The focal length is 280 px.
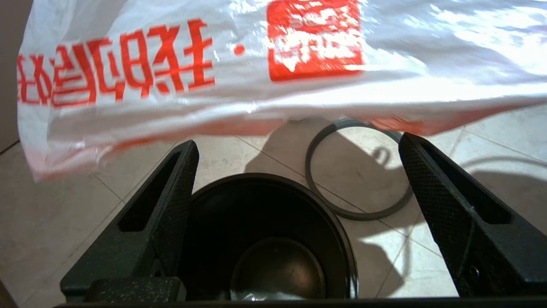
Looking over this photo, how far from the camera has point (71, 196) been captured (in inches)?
28.85

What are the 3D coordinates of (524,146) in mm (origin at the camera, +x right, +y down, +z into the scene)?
(571, -24, 622)

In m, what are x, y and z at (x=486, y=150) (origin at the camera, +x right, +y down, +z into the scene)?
(0.493, -0.016, 0.635)

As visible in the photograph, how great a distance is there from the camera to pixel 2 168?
80.8cm

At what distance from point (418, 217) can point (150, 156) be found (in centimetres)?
68.9

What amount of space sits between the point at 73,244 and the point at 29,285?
12.0 centimetres

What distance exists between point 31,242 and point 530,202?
115.4 centimetres

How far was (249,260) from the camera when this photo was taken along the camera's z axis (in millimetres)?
595

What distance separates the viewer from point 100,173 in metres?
0.753

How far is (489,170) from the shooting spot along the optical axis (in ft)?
2.008

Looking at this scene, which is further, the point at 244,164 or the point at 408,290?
the point at 244,164

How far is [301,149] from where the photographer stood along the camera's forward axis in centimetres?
71.9

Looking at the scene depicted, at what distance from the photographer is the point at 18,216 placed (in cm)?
72.5

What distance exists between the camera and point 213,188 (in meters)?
0.396

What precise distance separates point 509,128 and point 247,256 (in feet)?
2.231

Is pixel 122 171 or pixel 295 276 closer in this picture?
pixel 295 276

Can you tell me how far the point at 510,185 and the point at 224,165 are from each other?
0.654 m

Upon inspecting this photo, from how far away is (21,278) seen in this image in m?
0.646

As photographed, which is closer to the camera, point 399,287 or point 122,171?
point 399,287

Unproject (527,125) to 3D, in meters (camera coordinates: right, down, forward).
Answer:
(0.599, -0.076, 0.645)

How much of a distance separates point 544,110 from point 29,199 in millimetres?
1335
